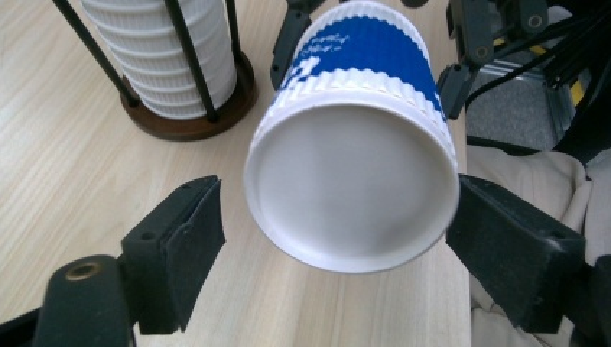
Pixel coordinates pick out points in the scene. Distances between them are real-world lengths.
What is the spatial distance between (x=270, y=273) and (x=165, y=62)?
5.76 inches

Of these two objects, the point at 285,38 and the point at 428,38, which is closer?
the point at 285,38

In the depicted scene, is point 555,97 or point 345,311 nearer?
point 345,311

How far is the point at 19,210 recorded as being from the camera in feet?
0.685

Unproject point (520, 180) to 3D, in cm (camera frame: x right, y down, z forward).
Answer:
(22.9, 0.7, 33.1)

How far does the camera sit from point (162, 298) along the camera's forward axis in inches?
2.63

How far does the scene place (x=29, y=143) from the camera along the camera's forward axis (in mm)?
231

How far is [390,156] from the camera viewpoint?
0.082m

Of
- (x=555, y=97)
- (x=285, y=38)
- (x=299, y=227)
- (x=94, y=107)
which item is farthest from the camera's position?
(x=555, y=97)

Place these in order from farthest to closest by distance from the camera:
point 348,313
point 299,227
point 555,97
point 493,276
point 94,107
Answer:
1. point 555,97
2. point 94,107
3. point 348,313
4. point 299,227
5. point 493,276

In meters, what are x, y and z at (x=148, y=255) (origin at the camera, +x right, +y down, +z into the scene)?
(-0.032, 0.017, 0.063)

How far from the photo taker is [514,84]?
3.983 ft

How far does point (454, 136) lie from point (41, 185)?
0.316m

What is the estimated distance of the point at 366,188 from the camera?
88 millimetres

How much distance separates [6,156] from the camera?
8.87 inches

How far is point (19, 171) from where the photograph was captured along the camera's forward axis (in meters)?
0.221

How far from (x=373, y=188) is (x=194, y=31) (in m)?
0.152

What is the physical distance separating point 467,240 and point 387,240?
0.074 ft

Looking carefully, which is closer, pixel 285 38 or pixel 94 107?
pixel 285 38

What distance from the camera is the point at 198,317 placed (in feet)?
0.616

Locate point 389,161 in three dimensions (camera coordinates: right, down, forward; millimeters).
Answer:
(22, -3, 82)

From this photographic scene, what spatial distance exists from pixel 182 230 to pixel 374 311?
0.528ft

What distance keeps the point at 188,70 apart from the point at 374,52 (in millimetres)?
146
